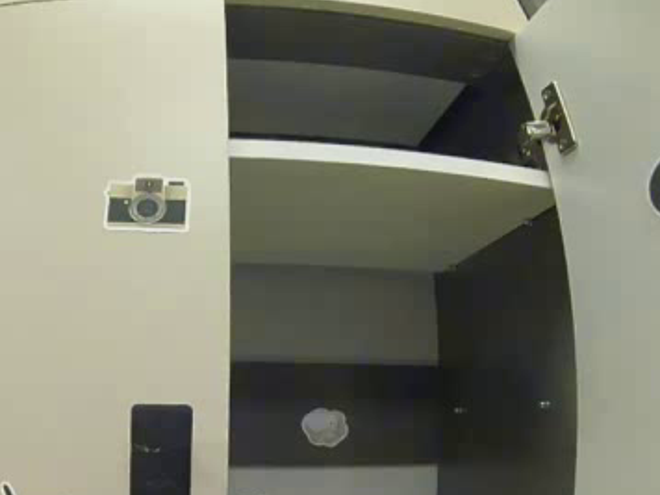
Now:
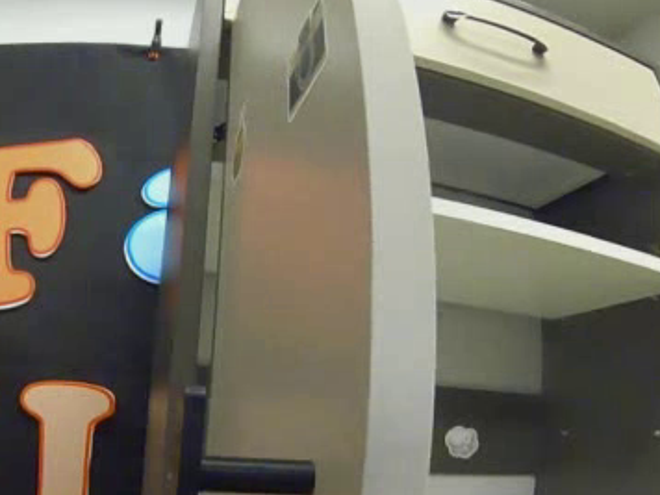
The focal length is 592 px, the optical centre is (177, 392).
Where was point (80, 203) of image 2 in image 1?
out of view
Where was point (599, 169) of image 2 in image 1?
[454, 80]
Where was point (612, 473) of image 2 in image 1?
[495, 454]
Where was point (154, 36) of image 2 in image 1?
hidden
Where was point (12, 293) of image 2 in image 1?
out of view
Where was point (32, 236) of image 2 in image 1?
out of view
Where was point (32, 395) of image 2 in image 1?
out of view
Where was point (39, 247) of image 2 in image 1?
out of view
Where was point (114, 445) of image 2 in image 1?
hidden
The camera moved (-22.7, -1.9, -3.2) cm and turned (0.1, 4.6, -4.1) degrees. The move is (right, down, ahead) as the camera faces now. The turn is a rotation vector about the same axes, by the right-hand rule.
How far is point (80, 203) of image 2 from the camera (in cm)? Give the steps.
Match in image 1: out of view, so can't triangulate
Depth ≈ 83.0 cm
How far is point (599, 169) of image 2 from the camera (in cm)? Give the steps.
Match in image 1: (454, 80)
Lens distortion: too large to triangulate
Depth ≈ 48.2 cm
